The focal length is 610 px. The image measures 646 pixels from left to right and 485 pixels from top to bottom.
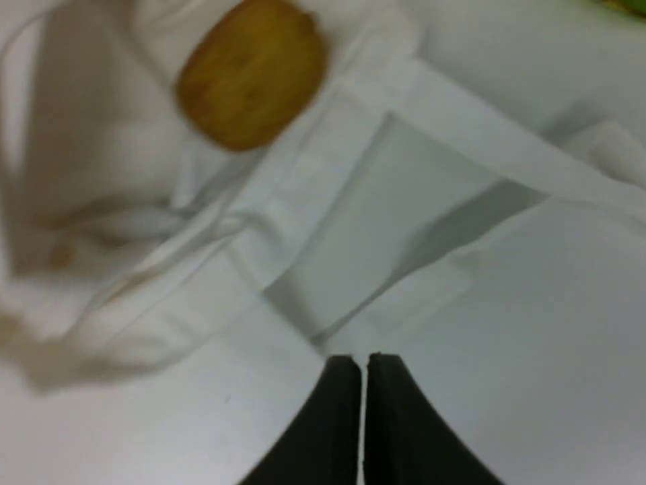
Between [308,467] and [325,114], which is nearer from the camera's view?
[308,467]

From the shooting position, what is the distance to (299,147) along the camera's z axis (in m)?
0.294

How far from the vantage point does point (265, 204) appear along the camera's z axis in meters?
0.293

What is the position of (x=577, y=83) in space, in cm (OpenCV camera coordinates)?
(13.6, -8.5, 32.2)

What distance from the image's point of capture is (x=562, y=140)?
1.038 ft

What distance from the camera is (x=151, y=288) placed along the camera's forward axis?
0.275 metres

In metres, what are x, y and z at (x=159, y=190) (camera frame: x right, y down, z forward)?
(-0.080, -0.026, 0.303)

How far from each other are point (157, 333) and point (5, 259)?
0.088m

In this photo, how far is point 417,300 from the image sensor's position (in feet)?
0.997

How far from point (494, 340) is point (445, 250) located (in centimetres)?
5.1

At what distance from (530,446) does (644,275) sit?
0.107 m

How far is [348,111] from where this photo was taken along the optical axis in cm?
29.4

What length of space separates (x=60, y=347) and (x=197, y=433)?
77 mm

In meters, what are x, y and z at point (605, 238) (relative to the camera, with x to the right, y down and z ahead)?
(0.148, -0.002, 0.313)

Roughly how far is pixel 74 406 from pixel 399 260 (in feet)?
0.557

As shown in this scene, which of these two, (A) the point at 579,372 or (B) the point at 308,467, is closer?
(B) the point at 308,467

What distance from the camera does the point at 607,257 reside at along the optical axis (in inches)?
12.26

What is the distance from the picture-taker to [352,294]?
0.304 metres

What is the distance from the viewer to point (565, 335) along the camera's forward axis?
305mm

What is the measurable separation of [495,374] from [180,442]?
0.156 m
